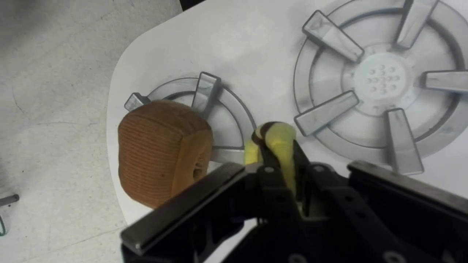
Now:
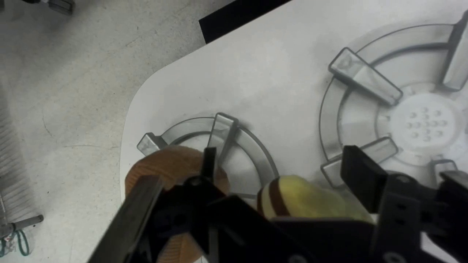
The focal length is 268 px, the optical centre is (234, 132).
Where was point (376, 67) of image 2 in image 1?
[343, 29]
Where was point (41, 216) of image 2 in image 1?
[16, 195]
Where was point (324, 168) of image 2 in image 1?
[297, 119]
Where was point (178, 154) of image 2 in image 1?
[167, 106]
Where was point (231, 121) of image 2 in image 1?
[215, 79]
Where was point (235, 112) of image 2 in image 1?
[217, 73]
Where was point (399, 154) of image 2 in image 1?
[360, 106]
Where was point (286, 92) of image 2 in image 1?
[265, 54]
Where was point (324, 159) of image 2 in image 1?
[296, 112]
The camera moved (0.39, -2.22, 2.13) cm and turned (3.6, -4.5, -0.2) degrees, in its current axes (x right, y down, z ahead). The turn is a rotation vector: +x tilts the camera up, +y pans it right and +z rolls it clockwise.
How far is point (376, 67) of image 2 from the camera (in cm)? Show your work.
Match in image 1: (343, 29)
Lens distortion: small
With the camera's turn undone = (343, 29) rotated by (-3.6, 4.5, 0.2) degrees = (366, 45)
Disparity in y = 45 - 67 = -22 px
Pixels from centre = 45 - 132 = -87 px
Depth = (focal length * move down - pixels from centre * move ahead) / disparity = (268 * (-2.22) - (-87) * 2.13) / (-22) = (-594.96 - (-185.31)) / (-22) = -409.65 / (-22) = 18.6 cm
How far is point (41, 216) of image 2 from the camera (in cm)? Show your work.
Match in image 1: (16, 195)
Lens distortion: small
With the camera's turn undone = (16, 195) rotated by (-3.6, 4.5, 0.2) degrees = (46, 208)
Disparity in y = 208 - 216 = -8 px, too small to triangulate
Estimated depth: about 95.2 cm
